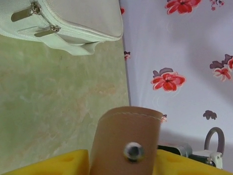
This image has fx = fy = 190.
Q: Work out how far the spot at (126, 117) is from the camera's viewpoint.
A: Somewhere near 76 mm.
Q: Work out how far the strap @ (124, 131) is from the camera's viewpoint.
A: Somewhere near 75 mm.
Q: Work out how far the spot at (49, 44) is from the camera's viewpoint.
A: Somewhere near 287 mm.
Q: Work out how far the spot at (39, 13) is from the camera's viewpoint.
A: Somewhere near 202 mm.
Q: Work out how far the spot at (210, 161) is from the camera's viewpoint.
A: Somewhere near 179 mm.
